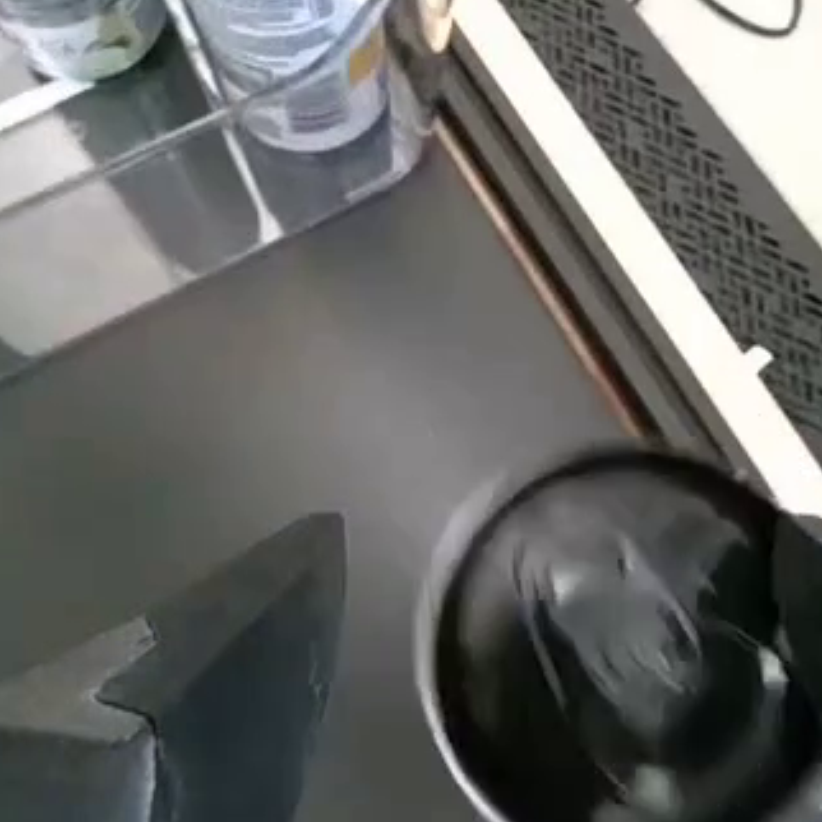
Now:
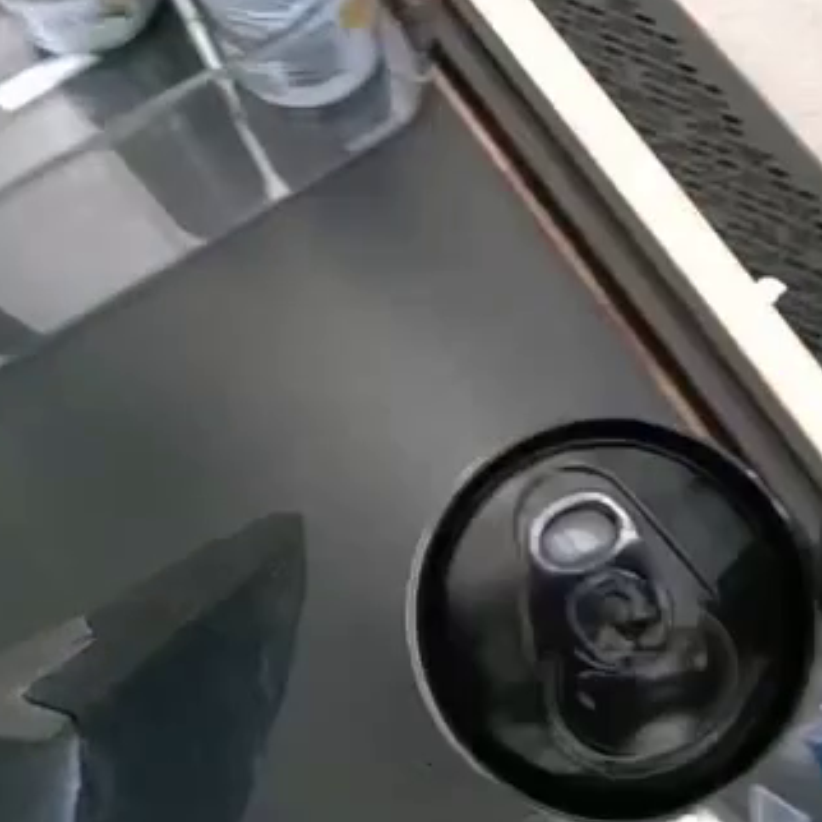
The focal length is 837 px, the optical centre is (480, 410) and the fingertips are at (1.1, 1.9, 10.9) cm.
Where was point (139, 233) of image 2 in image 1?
[133, 264]
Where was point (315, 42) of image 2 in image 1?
[321, 89]
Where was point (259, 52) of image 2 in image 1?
[264, 95]
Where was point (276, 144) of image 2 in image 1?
[273, 186]
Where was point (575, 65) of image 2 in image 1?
[576, 121]
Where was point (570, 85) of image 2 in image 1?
[570, 143]
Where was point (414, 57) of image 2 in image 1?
[419, 110]
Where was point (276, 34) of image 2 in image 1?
[283, 79]
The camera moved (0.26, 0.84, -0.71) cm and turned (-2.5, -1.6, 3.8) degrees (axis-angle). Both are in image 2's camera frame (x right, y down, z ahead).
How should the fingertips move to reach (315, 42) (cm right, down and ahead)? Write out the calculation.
Match in image 1: (321, 89)
Lens distortion: small
Corrected for the turn = (321, 89) rotated by (2.5, 1.6, -3.8) degrees = (320, 59)
Parallax in y = 59 - 42 = 17 px
Pixels from centre = 59 - 410 = -351 px
Depth = (focal length * move down - pixels from centre * move ahead) / parallax = (837 * 0.84 - (-351) * (-0.71)) / 17 = (703.08 - 249.21) / 17 = 453.87 / 17 = 26.7 cm
Right of the camera ≈ -5.3 cm
Down from the camera ≈ -11.9 cm
From the fingertips = (right, down, depth) - fingertips = (-5.3, -11.9, 26.7) - (1.1, 1.9, 10.9) = (-6.4, -13.8, 15.8) cm
Between the fingers? no
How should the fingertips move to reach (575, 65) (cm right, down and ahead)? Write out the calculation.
Match in image 1: (576, 121)
Lens distortion: small
Corrected for the turn = (576, 121) rotated by (2.5, 1.6, -3.8) degrees = (581, 72)
Parallax in y = 72 - 65 = 7 px, too small to triangulate
Estimated depth ≈ 29.6 cm
Right of the camera = (x - centre x) * depth / focal length = (575 - 480) * 29.6 / 837 = 3.4 cm
Down from the camera = (y - centre y) * depth / focal length = (65 - 410) * 29.6 / 837 = -12.2 cm
From the fingertips = (right, down, depth) - fingertips = (3.4, -12.2, 29.6) - (1.1, 1.9, 10.9) = (2.3, -14.1, 18.7) cm
Between the fingers? no
